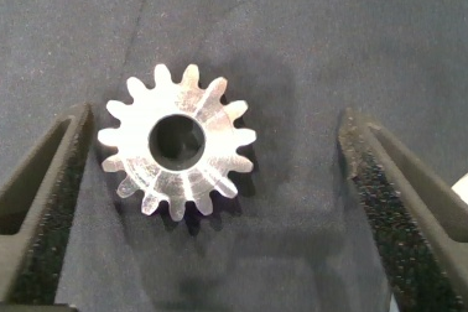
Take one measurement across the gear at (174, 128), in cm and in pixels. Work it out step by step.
Real size: about 3.9 cm
Edges: (161, 64), (190, 201)
Size in the image = sqrt((190 - 161)^2 + (201 - 64)^2) = 140 px
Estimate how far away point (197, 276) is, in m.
0.137
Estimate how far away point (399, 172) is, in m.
0.093
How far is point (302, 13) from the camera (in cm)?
12.9
